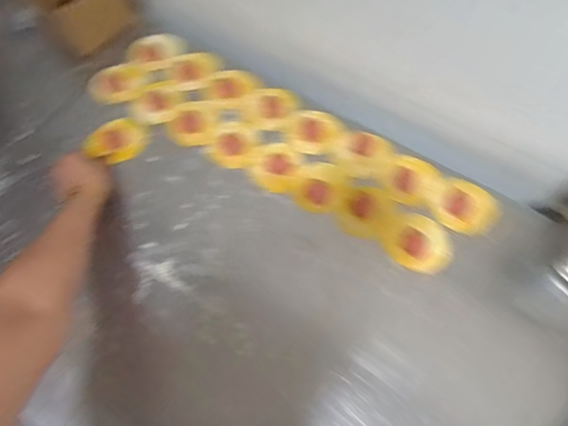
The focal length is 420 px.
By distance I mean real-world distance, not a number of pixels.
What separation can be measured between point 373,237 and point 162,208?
312 mm

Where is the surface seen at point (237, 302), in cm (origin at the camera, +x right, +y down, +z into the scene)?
(-6.3, 12.2, 57.8)

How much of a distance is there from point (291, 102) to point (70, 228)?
1.299 feet

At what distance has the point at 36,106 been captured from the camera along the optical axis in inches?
28.30

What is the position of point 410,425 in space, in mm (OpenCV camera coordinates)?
(151, 254, 517)

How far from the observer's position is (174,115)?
2.304ft

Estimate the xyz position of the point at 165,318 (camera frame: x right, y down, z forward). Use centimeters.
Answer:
(-16.0, 14.2, 56.8)

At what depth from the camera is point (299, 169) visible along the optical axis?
657 mm

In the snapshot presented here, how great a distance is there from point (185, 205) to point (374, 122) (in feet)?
2.414

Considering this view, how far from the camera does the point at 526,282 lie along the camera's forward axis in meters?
0.597

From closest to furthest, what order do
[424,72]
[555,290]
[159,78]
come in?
1. [555,290]
2. [159,78]
3. [424,72]

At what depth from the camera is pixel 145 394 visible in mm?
521

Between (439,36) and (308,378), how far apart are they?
0.882m

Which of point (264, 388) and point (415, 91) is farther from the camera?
point (415, 91)

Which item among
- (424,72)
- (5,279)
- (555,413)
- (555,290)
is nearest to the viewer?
(5,279)

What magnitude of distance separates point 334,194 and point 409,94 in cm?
61.8

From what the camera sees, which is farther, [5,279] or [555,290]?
[555,290]

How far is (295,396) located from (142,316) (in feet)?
0.739

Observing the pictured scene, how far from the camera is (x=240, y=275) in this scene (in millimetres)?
595

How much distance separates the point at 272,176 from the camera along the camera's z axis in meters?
0.652

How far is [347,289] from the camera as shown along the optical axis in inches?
22.89

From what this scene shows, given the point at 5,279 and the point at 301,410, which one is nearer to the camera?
the point at 5,279

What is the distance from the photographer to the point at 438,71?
1.064 m
